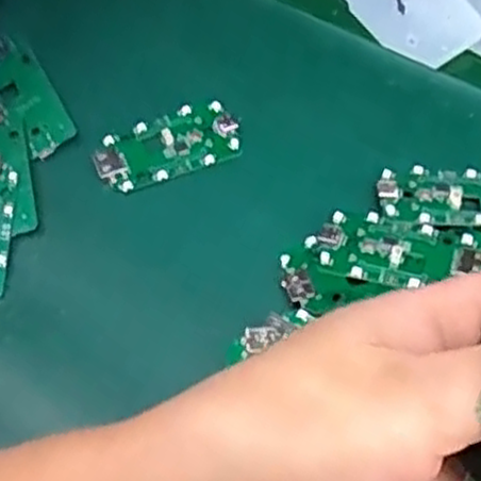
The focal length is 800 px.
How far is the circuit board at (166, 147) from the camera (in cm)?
35.4
